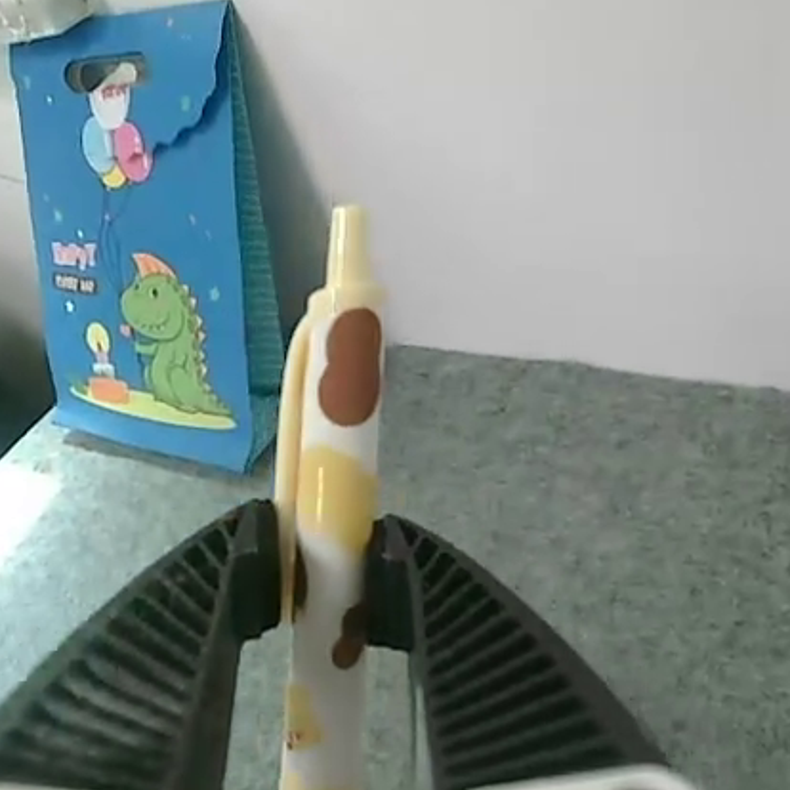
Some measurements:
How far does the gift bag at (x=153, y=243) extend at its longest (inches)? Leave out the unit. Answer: 10.3
